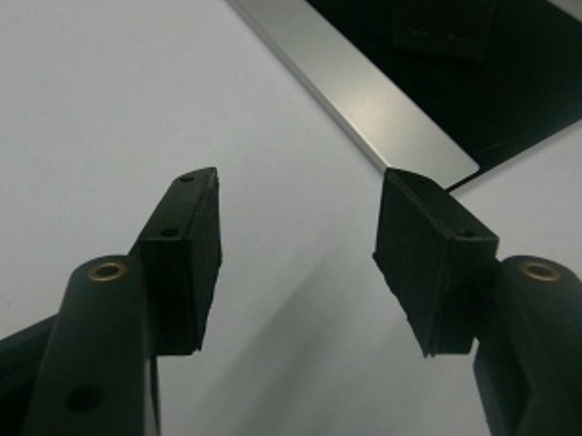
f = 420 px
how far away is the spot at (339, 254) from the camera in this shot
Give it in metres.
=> 0.145 metres
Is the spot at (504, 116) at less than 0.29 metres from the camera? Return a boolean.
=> True
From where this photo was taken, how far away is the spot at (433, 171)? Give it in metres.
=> 0.162 metres
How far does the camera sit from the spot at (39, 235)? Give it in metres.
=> 0.148 metres
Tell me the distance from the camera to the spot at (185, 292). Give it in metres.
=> 0.079 metres
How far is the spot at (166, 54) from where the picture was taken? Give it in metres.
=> 0.200 metres
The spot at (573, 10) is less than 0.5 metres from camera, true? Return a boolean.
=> True
